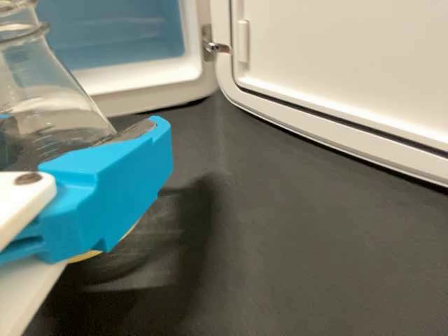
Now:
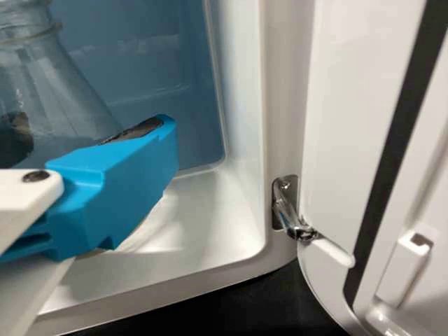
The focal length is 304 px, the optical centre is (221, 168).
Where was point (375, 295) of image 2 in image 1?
[238, 60]
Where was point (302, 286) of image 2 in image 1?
[221, 100]
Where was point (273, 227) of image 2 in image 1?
[204, 60]
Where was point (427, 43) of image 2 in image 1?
out of view
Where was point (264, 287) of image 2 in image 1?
[202, 102]
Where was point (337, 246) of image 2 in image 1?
[226, 48]
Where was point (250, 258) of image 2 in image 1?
[194, 80]
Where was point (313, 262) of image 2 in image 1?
[220, 67]
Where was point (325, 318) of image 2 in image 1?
[229, 106]
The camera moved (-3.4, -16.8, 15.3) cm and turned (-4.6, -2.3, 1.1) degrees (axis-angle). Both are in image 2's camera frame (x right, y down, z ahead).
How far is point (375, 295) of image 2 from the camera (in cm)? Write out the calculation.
In image 1: (238, 60)
Lens distortion: small
Without the rotation = (238, 60) rotated by (4.6, 2.3, -1.1) degrees = (249, 31)
Shift in y = 31 - 295 = -264 px
Pixels from centre = 31 - 168 = -137 px
Depth = (focal length · move down - pixels from centre · move ahead) / shift = (304 · (-16.8) - (-137) · 15.3) / (-264) = (-5107.2 - (-2096.1)) / (-264) = -3011.1 / (-264) = 11.4 cm
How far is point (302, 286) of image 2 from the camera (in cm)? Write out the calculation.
In image 1: (221, 100)
Lens distortion: small
Without the rotation = (221, 100) rotated by (4.6, 2.3, -1.1) degrees = (232, 74)
Shift in y = 74 - 286 = -212 px
Pixels from centre = 74 - 168 = -94 px
Depth = (focal length · move down - pixels from centre · move ahead) / shift = (304 · (-16.8) - (-94) · 15.3) / (-212) = (-5107.2 - (-1438.2)) / (-212) = -3669 / (-212) = 17.3 cm
